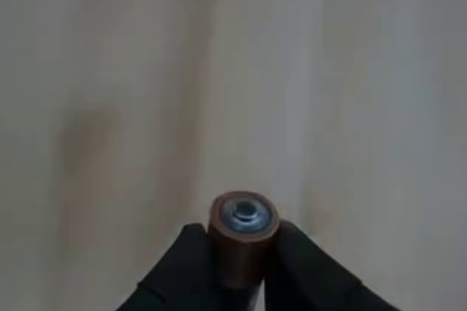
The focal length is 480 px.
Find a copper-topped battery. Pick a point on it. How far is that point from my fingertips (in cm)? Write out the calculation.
Where the fingertips would meet: at (227, 244), depth ≈ 10.9 cm
Copper-topped battery: at (244, 216), depth ≈ 10.5 cm
Forward = object depth - fingertip depth = 10.5 - 10.9 = -0.4 cm
Right of the fingertips ≈ 0.3 cm
Down from the fingertips ≈ -0.7 cm
Distance = √(forward² + right² + down²) = √((-0.4)² + 0.3² + (-0.7)²) = 0.9 cm
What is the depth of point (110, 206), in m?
0.172
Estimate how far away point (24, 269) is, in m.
0.166
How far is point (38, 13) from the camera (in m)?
0.164
